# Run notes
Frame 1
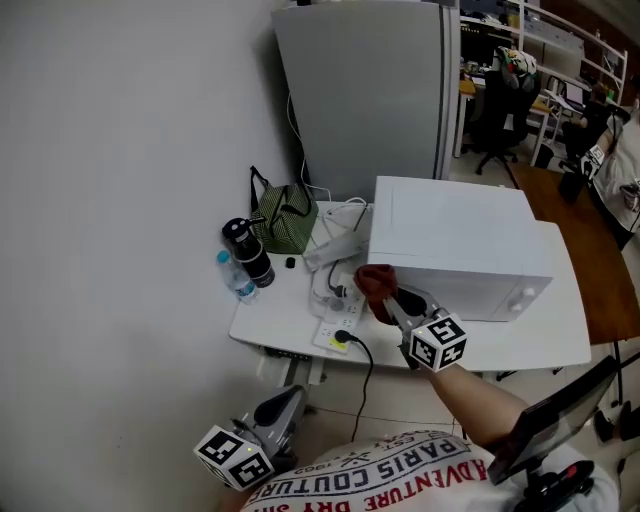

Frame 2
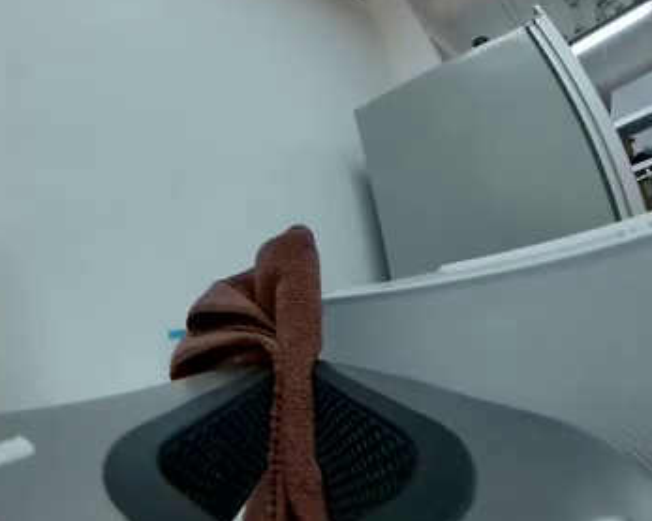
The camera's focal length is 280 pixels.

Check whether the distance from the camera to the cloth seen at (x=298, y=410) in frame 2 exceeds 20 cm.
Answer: no
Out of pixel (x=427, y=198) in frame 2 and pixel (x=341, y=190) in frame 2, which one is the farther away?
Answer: pixel (x=341, y=190) in frame 2
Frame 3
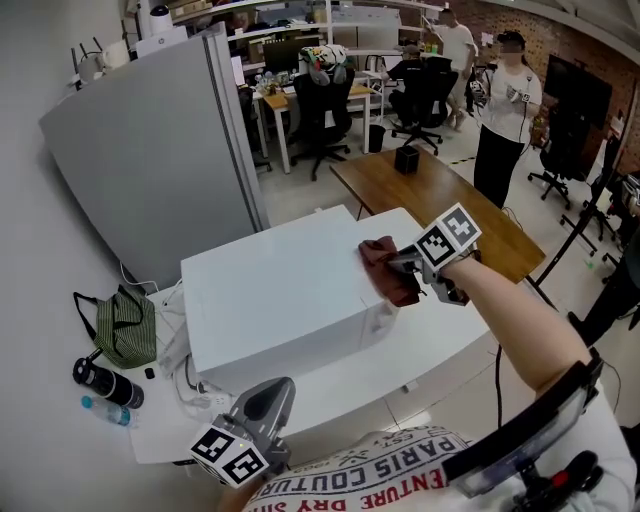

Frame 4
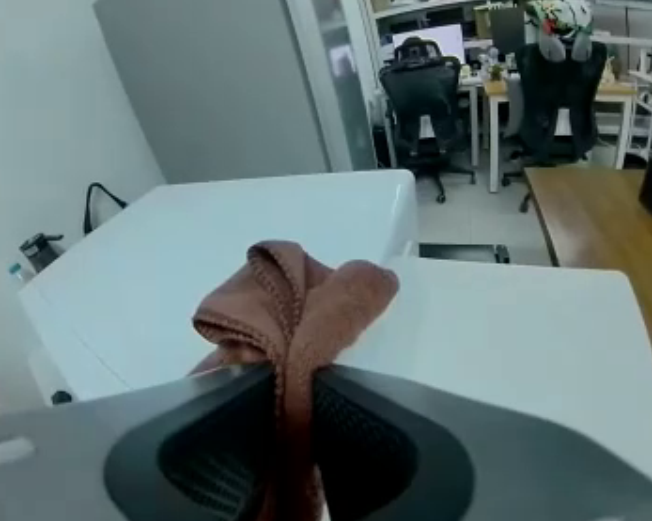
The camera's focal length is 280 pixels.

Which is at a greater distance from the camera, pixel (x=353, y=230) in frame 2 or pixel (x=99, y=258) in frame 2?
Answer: pixel (x=353, y=230) in frame 2
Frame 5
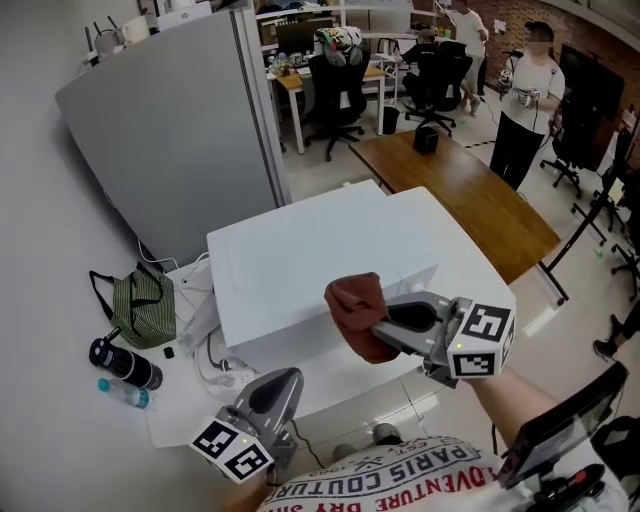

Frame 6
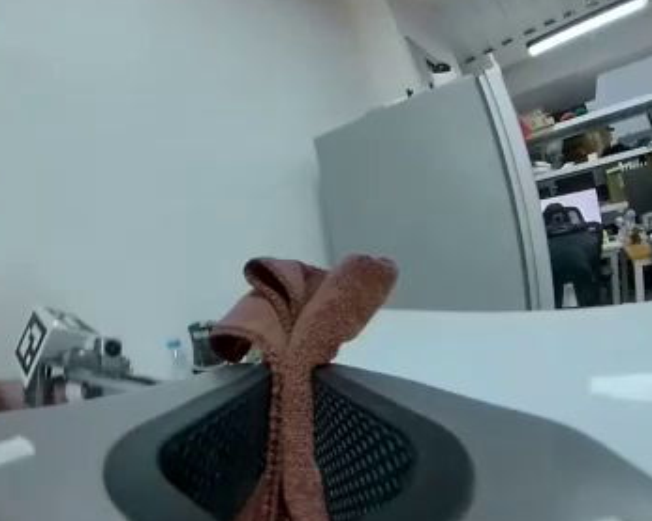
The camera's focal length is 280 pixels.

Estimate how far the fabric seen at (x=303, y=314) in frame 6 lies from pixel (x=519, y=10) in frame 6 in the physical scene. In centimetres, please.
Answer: ~335.8 cm
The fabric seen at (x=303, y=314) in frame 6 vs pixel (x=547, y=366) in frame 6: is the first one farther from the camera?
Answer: no
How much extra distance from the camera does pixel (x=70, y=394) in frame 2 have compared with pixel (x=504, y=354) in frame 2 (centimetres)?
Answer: ~24.9 cm
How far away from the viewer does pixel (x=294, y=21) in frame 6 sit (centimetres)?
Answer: ~101.6 cm
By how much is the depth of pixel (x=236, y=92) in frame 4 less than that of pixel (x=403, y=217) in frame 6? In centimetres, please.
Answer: 18.1 cm
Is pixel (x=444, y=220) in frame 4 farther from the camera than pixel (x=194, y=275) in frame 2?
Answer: yes
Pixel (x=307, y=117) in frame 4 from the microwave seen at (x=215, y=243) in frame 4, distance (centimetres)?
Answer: ~42.6 cm
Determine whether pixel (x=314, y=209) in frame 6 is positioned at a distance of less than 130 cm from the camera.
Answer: yes
